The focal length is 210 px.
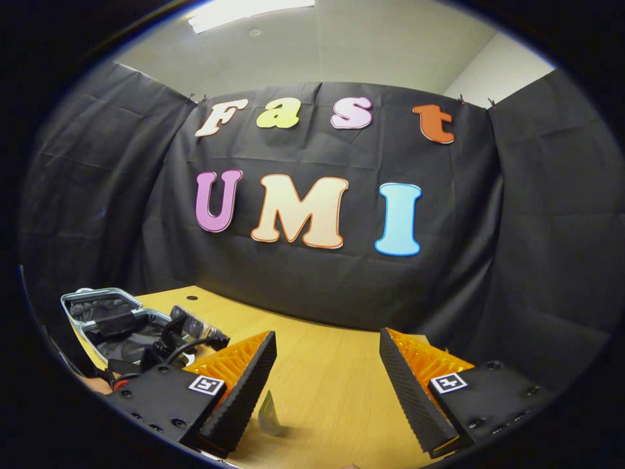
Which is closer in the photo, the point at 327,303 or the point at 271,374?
the point at 271,374

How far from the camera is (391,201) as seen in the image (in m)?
0.77

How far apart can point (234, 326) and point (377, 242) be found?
64.3 cm

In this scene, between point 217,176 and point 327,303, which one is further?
point 217,176

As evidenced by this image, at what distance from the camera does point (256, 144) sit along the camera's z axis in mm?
907

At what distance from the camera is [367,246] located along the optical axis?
2.533 feet

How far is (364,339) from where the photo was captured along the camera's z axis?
0.65 meters

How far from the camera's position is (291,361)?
0.49m

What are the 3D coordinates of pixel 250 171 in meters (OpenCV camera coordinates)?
(-0.289, -0.326, 0.891)

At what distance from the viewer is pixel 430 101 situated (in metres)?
0.74

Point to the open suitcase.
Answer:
(108, 319)

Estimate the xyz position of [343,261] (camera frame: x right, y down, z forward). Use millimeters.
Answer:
(118, 118, 788)

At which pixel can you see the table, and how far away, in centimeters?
(329, 391), 36.8 centimeters

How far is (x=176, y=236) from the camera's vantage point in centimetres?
96.5

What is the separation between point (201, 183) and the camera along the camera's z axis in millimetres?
936

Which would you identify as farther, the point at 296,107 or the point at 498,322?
the point at 296,107

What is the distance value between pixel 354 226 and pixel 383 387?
0.64 meters

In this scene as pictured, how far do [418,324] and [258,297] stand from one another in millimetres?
710

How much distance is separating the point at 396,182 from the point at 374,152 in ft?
0.57
